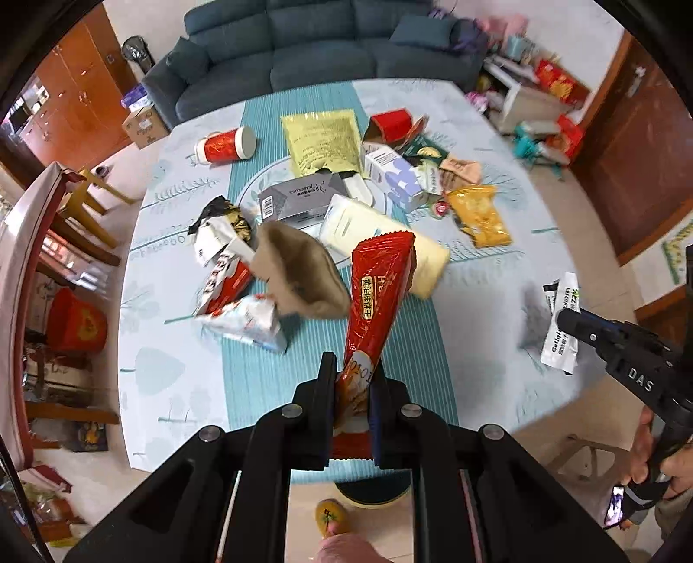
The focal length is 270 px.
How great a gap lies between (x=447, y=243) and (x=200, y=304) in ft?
0.867

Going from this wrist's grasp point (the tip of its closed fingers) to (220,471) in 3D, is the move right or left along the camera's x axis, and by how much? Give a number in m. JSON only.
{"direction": "left", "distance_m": 0.035}

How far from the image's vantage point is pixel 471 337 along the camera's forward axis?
246 mm

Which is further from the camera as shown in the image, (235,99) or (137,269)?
(235,99)

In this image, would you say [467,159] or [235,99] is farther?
[235,99]

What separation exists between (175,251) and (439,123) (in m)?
0.455

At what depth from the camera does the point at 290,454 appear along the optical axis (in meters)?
0.064

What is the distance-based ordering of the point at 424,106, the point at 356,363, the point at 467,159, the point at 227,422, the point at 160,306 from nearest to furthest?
the point at 356,363
the point at 227,422
the point at 160,306
the point at 467,159
the point at 424,106

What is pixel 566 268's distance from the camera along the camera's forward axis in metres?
0.268

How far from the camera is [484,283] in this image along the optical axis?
265mm

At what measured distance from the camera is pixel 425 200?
28.9cm

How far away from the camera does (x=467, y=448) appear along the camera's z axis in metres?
0.063

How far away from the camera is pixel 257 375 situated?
0.793ft

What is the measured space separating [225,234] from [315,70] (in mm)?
1331

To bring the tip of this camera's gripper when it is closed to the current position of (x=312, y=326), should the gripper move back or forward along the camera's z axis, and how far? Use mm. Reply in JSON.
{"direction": "forward", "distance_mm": 126}

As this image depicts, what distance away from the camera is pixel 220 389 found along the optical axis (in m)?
0.236

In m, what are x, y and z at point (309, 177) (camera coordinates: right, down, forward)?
(-0.043, -0.139, 0.297)

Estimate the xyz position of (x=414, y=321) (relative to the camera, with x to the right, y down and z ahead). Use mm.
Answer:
(67, 27, 254)

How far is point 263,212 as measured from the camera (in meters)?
0.289

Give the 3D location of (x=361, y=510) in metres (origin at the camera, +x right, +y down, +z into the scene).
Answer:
(0.057, 0.746, 0.691)

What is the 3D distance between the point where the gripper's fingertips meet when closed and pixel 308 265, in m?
0.140

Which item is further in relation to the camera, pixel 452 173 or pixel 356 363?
pixel 452 173

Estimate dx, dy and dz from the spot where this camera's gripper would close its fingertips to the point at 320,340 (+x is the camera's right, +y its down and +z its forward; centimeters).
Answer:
(-2.3, 1.0, 12.1)

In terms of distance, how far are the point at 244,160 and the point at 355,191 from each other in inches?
7.31

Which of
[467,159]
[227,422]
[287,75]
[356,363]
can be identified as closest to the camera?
[356,363]

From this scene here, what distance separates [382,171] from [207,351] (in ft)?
0.907

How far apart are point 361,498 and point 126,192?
6.971 feet
